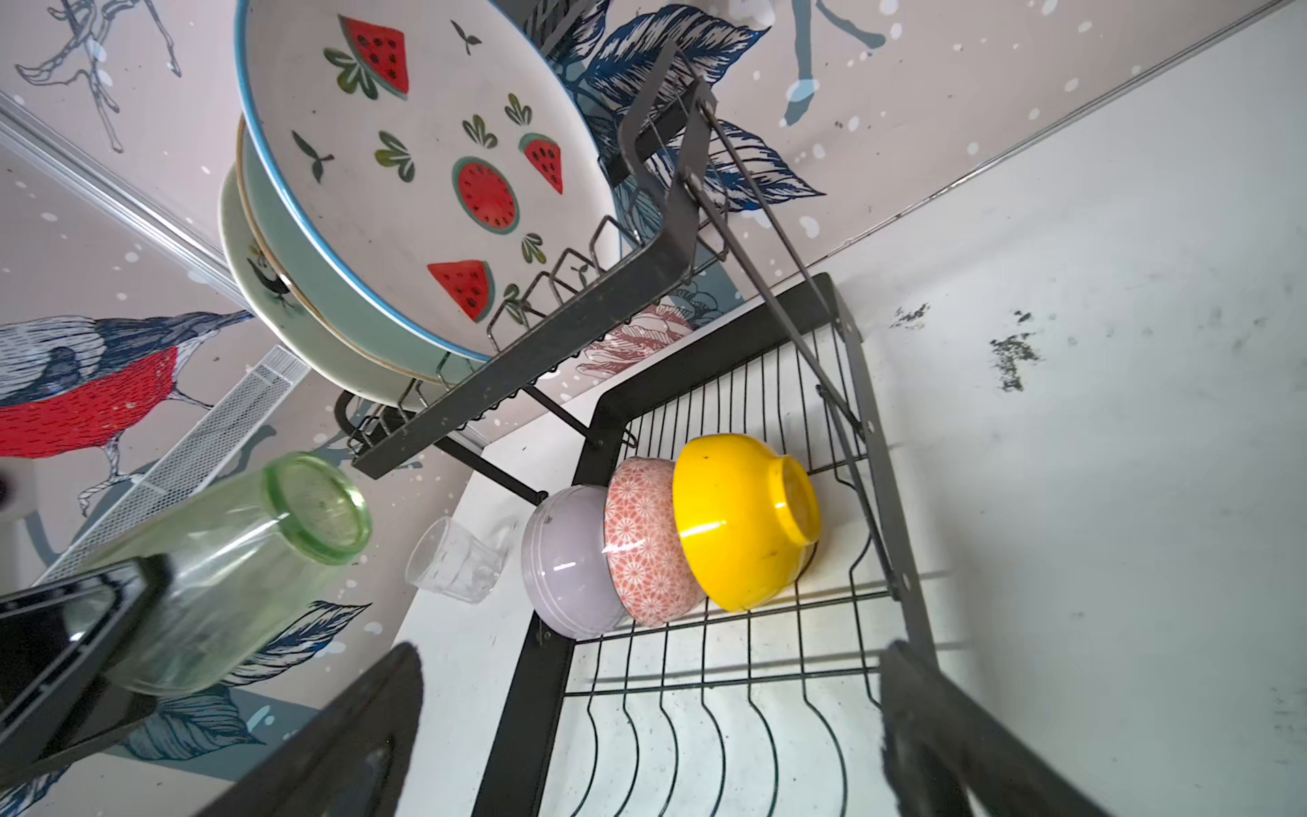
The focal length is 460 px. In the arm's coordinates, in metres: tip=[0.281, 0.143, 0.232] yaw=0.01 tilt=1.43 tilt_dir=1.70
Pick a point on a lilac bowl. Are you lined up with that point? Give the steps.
Lilac bowl: at (565, 566)
Where the gripper would land if lowered straight down: below the picture
Gap right in the picture ≈ -0.169 m
Gap up in the picture ≈ 0.154 m
Picture right, in the arm's axes = (cos(yaw), sin(yaw)) = (cos(0.01), sin(0.01)) = (1.000, 0.010)
Picture up, in the arm's axes = (-sin(yaw), cos(yaw)) = (-0.010, 1.000)
Move = gap right * picture right + gap up * picture up = -0.169 * (1.000, 0.010) + 0.154 * (-0.010, 1.000) = (-0.171, 0.152) m
Goal = tip + move = (0.281, 0.143) + (-0.171, 0.152) = (0.110, 0.295) m
Distance to move = sqrt((-0.171)^2 + 0.152^2) = 0.229 m
Lined up (within 0.02 m)? 0.229 >= 0.02, so no
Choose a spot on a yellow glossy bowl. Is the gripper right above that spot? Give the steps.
Yellow glossy bowl: at (742, 491)
Where the gripper would land if lowered straight down: below the picture
Gap right in the picture ≈ -0.024 m
Gap up in the picture ≈ 0.138 m
Picture right, in the arm's axes = (cos(yaw), sin(yaw)) = (cos(0.01), sin(0.01)) = (1.000, 0.010)
Picture up, in the arm's axes = (-sin(yaw), cos(yaw)) = (-0.010, 1.000)
Move = gap right * picture right + gap up * picture up = -0.024 * (1.000, 0.010) + 0.138 * (-0.010, 1.000) = (-0.025, 0.138) m
Goal = tip + move = (0.281, 0.143) + (-0.025, 0.138) = (0.256, 0.281) m
Distance to move = sqrt((-0.025)^2 + 0.138^2) = 0.140 m
Lined up (within 0.02 m)? 0.140 >= 0.02, so no
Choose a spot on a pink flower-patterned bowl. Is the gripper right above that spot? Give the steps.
Pink flower-patterned bowl: at (660, 591)
Where the gripper would land if lowered straight down: below the picture
Gap right in the picture ≈ -0.104 m
Gap up in the picture ≈ 0.121 m
Picture right, in the arm's axes = (cos(yaw), sin(yaw)) = (cos(0.01), sin(0.01)) = (1.000, 0.010)
Picture up, in the arm's axes = (-sin(yaw), cos(yaw)) = (-0.010, 1.000)
Move = gap right * picture right + gap up * picture up = -0.104 * (1.000, 0.010) + 0.121 * (-0.010, 1.000) = (-0.105, 0.120) m
Goal = tip + move = (0.281, 0.143) + (-0.105, 0.120) = (0.176, 0.263) m
Distance to move = sqrt((-0.105)^2 + 0.120^2) = 0.159 m
Lined up (within 0.02 m)? 0.159 >= 0.02, so no
